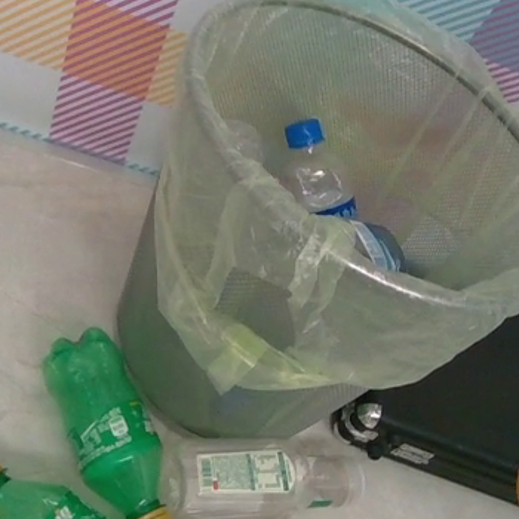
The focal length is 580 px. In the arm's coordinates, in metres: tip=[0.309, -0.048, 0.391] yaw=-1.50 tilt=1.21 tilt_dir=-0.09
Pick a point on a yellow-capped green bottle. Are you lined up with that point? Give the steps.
Yellow-capped green bottle: at (110, 430)
Spot straight below the gripper: below the image
Error right in the image: about 0.039 m
Error up in the image: about 0.141 m
Image right, in the arm's axes = (cos(yaw), sin(yaw)) = (cos(-1.50), sin(-1.50)) = (0.071, -0.997)
Image up, in the arm's axes = (-sin(yaw), cos(yaw)) = (0.997, 0.071)
Move = error right * image right + error up * image up = 0.039 * (0.071, -0.997) + 0.141 * (0.997, 0.071) = (0.143, -0.029) m
Target = tip + move = (0.309, -0.048) + (0.143, -0.029) = (0.452, -0.077) m
Length of the move = sqrt(0.143^2 + (-0.029)^2) = 0.146 m
Lined up (within 0.02 m)? 0.146 >= 0.02, so no
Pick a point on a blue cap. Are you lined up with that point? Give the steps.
Blue cap: at (301, 134)
Spot straight below the gripper: below the image
Error right in the image: about 0.140 m
Error up in the image: about 0.355 m
Image right, in the arm's axes = (cos(yaw), sin(yaw)) = (cos(-1.50), sin(-1.50)) = (0.071, -0.997)
Image up, in the arm's axes = (-sin(yaw), cos(yaw)) = (0.997, 0.071)
Move = error right * image right + error up * image up = 0.140 * (0.071, -0.997) + 0.355 * (0.997, 0.071) = (0.364, -0.114) m
Target = tip + move = (0.309, -0.048) + (0.364, -0.114) = (0.673, -0.162) m
Length of the move = sqrt(0.364^2 + (-0.114)^2) = 0.381 m
Lined up (within 0.02 m)? 0.381 >= 0.02, so no
